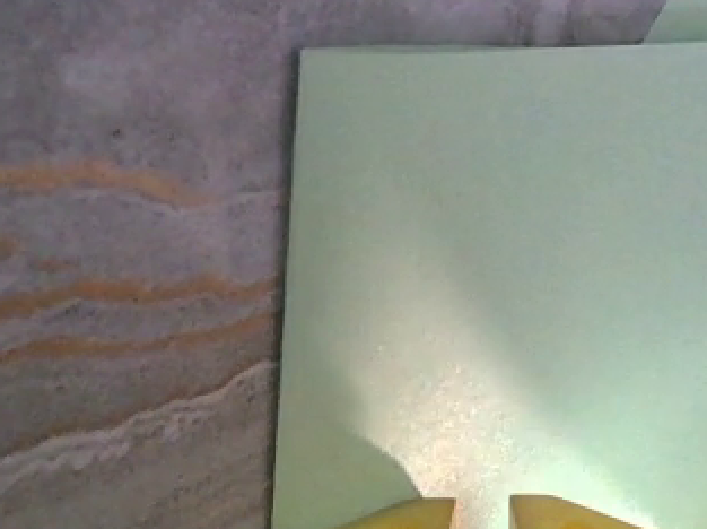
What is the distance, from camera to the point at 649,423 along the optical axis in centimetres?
12.2

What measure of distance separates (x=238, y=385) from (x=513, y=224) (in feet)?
0.106

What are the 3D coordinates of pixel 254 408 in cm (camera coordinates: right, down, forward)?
(-0.8, 1.1, 7.4)

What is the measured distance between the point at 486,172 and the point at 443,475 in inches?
1.27

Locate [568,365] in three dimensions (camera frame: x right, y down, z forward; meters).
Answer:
(0.025, 0.012, 0.102)

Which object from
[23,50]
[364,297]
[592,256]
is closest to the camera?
[23,50]

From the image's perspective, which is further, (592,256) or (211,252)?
(592,256)

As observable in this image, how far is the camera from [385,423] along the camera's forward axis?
8.4 centimetres

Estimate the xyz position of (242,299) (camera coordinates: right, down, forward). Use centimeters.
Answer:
(-0.8, 0.3, 6.9)

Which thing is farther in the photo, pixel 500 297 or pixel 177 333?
pixel 500 297

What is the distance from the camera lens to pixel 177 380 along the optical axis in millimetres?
68

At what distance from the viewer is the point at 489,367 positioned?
0.302ft

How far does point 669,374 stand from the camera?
0.122 meters

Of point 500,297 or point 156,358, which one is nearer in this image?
point 156,358

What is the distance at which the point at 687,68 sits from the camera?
10.1cm

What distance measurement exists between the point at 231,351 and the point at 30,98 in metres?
0.025

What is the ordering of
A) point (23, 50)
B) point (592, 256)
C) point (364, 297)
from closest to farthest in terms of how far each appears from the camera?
point (23, 50) → point (364, 297) → point (592, 256)

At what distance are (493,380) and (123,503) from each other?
41mm

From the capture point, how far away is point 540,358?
0.098 meters

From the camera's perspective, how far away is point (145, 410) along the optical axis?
0.218 ft

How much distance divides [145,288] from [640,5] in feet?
0.206

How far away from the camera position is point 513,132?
0.083m

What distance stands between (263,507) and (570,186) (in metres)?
0.044
